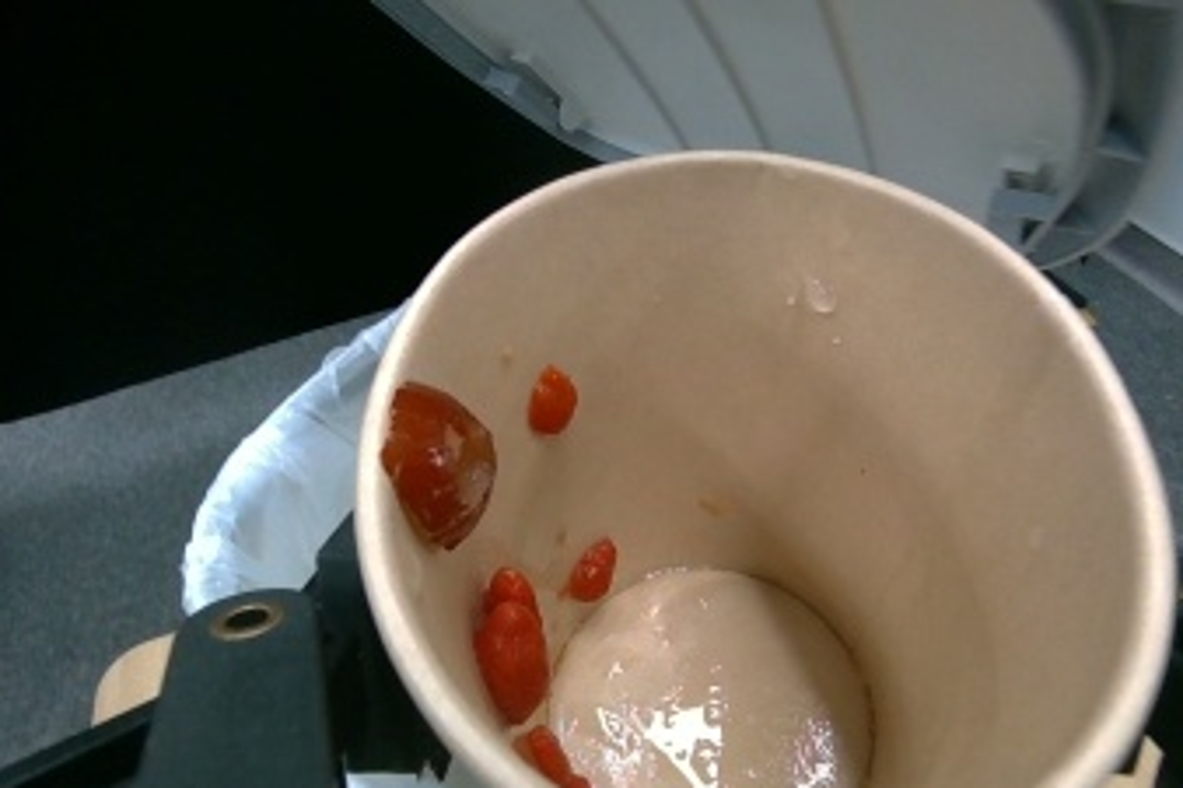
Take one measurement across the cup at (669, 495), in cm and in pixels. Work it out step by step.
Real size ~ 7.8 cm
Endpoints: (358, 495), (1163, 495)
Size in the image = 1163 - 358 = 805 px
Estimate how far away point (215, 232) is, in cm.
108.3
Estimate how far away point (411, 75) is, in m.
0.989
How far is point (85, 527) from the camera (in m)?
1.291
